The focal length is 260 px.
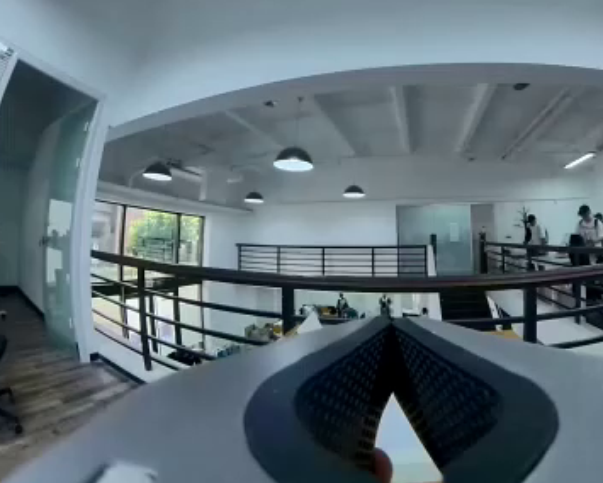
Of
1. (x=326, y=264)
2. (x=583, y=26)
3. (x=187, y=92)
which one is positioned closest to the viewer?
(x=583, y=26)

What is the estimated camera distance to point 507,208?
5593 millimetres

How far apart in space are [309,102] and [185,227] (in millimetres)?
5236

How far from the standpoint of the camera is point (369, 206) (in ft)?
23.55

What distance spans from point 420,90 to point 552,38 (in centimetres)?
319.7

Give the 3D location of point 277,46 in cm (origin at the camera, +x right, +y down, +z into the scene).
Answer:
(-24.5, -126.5, 146.9)

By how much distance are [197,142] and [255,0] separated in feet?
15.76

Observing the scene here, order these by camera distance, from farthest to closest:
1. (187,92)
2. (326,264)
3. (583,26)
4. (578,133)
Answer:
(326,264)
(578,133)
(187,92)
(583,26)

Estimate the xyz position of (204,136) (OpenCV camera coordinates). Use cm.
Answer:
(-228.8, -223.9, 567.9)

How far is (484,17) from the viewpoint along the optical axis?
876 mm

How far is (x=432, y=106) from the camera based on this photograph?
392.6 cm

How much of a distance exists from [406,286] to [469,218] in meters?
6.63

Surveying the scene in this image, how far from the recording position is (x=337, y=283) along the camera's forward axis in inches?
53.10

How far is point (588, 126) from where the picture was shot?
8.748ft

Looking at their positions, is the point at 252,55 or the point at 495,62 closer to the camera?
the point at 495,62

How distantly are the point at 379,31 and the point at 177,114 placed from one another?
66.88 inches

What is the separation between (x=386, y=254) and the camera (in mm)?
7162

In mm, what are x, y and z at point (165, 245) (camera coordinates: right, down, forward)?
(-3715, 199, 7211)

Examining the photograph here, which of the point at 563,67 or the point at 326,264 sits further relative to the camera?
the point at 326,264

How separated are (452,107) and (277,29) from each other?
13.114 feet

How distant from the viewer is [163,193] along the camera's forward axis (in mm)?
5683

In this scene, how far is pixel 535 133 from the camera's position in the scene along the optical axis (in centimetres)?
359.5

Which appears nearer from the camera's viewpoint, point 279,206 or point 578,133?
point 578,133
